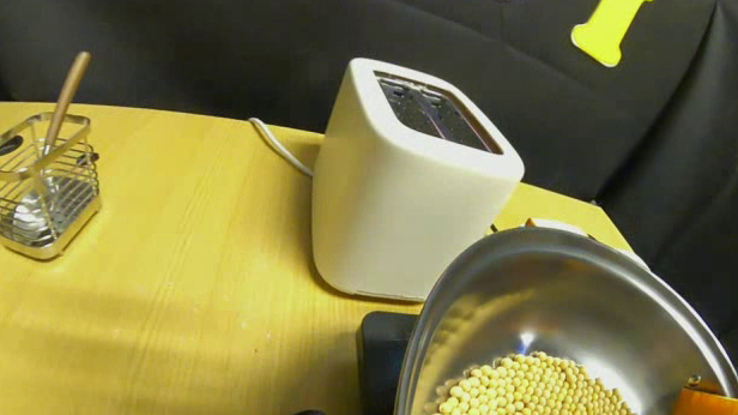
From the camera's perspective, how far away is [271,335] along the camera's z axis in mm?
271

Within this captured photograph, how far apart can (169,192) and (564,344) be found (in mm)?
390

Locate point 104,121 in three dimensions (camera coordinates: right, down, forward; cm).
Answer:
(-35.9, -14.9, 43.7)

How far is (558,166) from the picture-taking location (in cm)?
83.4

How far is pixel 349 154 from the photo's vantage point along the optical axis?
28.6 cm

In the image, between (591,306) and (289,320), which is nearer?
(591,306)

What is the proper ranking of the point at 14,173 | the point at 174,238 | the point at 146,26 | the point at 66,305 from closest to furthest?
the point at 14,173 → the point at 66,305 → the point at 174,238 → the point at 146,26

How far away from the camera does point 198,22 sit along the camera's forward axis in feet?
1.65

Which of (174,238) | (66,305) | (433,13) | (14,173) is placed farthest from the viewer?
(433,13)

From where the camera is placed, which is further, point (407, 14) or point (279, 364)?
point (407, 14)

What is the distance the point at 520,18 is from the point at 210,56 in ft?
1.75

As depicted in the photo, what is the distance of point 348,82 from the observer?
13.59 inches

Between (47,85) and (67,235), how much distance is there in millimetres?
453

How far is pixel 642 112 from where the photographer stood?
75.2 centimetres

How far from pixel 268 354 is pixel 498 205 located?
0.21 metres

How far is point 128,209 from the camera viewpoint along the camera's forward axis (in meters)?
0.33

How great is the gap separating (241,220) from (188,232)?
0.185 ft

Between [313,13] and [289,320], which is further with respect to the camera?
[313,13]

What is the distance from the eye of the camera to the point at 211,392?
0.702 feet

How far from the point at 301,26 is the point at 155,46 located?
23.8 cm

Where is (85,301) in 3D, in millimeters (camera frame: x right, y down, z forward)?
(-215, 75, 230)

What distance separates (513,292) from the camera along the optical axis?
21.1cm

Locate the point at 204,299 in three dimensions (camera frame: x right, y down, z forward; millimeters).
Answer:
(-129, 79, 277)
